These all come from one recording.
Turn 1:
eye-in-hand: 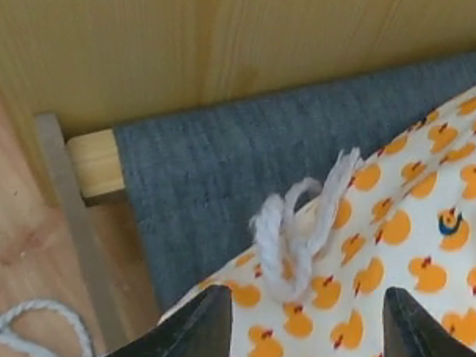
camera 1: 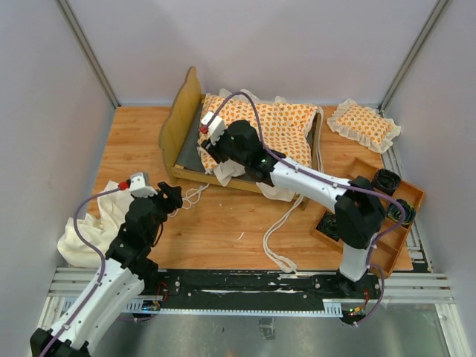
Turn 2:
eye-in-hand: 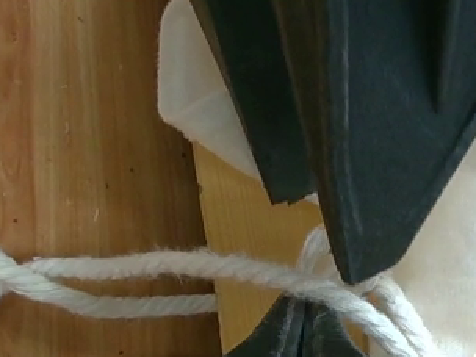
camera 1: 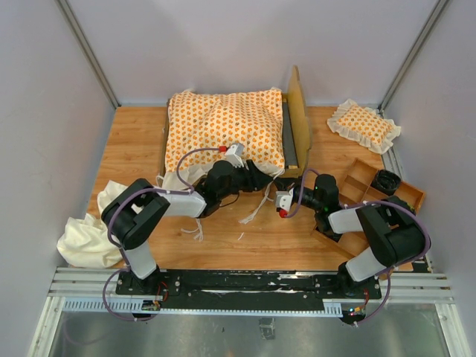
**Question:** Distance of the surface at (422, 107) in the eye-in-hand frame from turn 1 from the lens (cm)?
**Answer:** 33.9 cm

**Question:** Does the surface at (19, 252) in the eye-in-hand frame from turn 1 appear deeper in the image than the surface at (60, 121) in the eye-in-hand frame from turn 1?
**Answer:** yes

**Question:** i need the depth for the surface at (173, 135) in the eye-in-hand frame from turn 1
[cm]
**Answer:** 31.3 cm

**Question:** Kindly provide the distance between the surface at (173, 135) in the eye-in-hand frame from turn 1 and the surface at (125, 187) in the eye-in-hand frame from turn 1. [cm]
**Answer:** 3.6 cm

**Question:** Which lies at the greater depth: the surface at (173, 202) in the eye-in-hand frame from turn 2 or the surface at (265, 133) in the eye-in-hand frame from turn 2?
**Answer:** the surface at (173, 202) in the eye-in-hand frame from turn 2

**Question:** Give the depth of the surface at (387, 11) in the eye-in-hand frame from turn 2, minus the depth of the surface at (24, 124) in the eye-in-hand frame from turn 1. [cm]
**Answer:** -20.5 cm

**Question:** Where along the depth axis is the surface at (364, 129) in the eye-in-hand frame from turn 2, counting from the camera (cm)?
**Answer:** 9.7 cm

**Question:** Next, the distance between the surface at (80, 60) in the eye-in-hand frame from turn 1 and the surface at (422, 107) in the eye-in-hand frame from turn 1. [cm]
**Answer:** 18.3 cm

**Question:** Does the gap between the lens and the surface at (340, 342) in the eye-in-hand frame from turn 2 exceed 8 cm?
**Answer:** yes

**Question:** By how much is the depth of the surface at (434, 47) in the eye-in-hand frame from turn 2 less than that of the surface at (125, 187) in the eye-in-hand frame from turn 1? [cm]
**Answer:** 20.6 cm

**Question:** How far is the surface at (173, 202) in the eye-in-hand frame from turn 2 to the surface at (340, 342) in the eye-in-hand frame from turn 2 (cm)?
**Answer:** 16.7 cm

